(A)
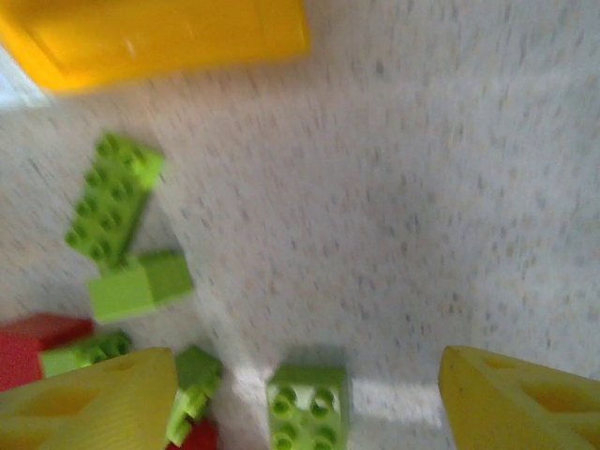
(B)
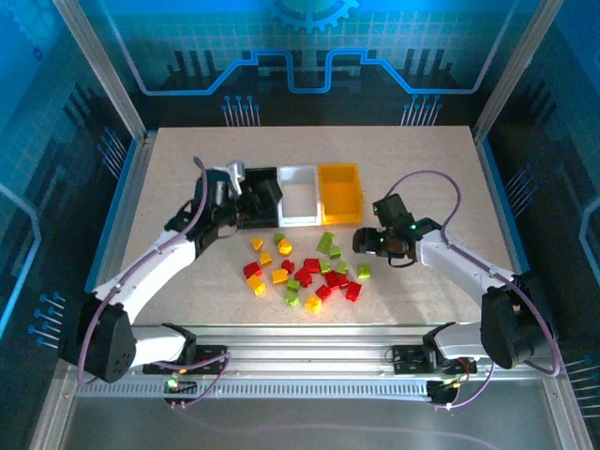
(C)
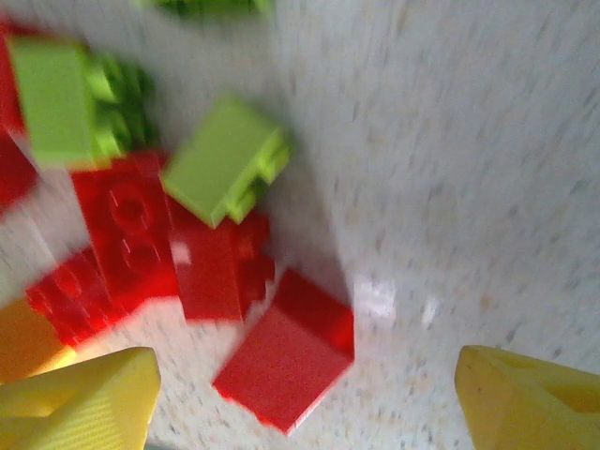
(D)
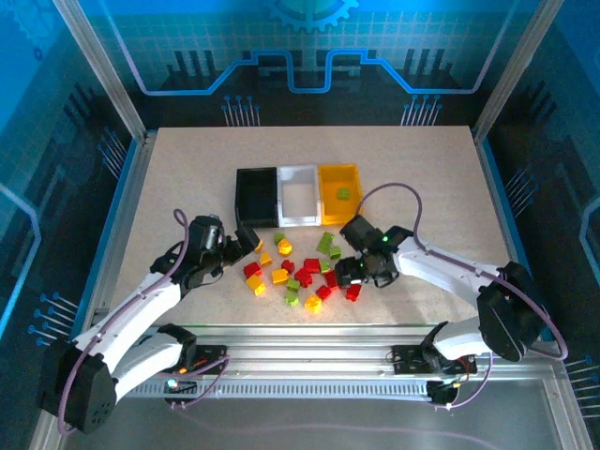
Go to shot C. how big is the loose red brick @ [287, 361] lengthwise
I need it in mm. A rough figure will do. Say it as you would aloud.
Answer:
Forty-eight millimetres
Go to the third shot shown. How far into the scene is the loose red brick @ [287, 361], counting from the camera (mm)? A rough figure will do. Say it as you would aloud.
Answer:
One hundred fifteen millimetres
